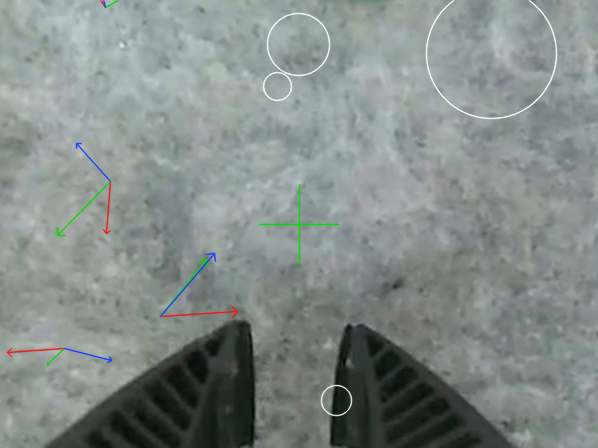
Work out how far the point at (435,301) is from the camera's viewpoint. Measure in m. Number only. 0.150
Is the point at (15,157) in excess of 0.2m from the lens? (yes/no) no
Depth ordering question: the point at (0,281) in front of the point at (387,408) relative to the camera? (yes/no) no
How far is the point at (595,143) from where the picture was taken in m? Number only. 0.157
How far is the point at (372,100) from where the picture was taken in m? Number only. 0.152
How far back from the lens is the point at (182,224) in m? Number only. 0.145
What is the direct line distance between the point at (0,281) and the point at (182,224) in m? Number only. 0.032
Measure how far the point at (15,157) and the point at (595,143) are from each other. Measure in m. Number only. 0.109
